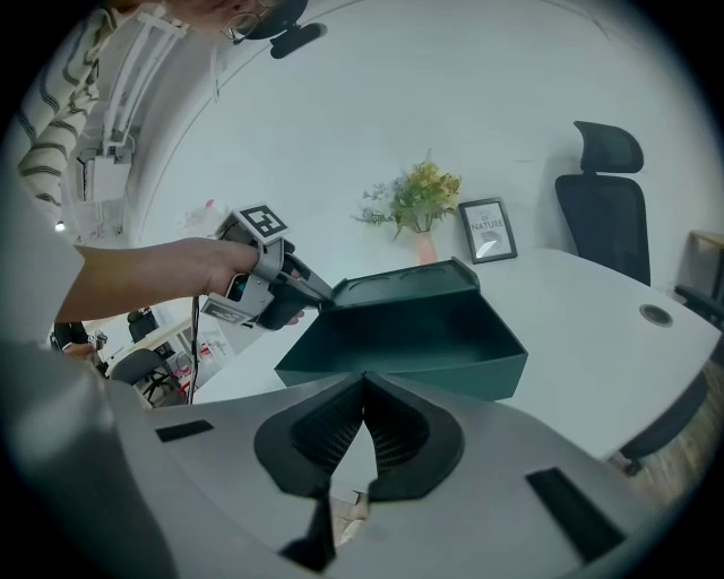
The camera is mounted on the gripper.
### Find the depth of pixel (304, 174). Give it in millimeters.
586 millimeters

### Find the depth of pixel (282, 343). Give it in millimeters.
360 millimeters

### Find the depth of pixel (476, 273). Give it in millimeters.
459 millimeters

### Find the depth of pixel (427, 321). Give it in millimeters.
230 millimeters

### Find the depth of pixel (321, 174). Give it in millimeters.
570 millimeters

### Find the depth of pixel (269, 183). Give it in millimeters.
635 millimeters

